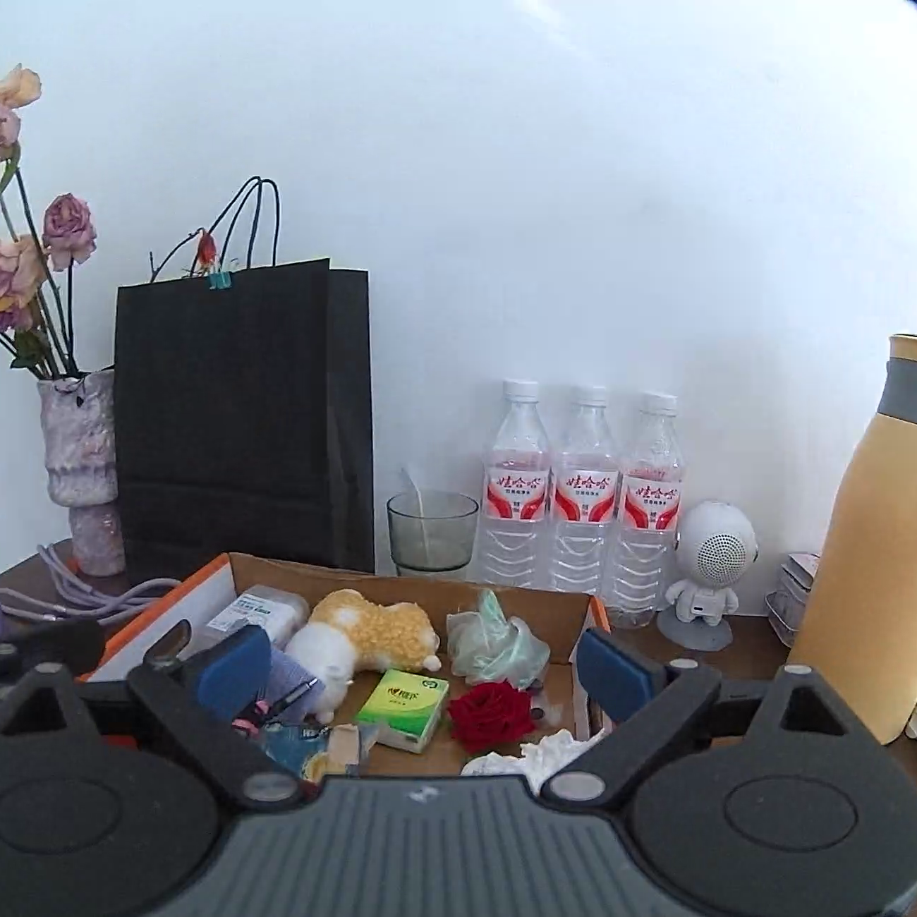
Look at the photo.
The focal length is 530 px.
Give your best guess for how wide the green tissue pack seen at <403, 698> is. Give it in cm. No need to be exact. Probably around 5 centimetres.
How far is the green tissue pack seen at <403, 698> from me, looking through this camera (cm)? No need to be exact. Somewhere near 35 centimetres.
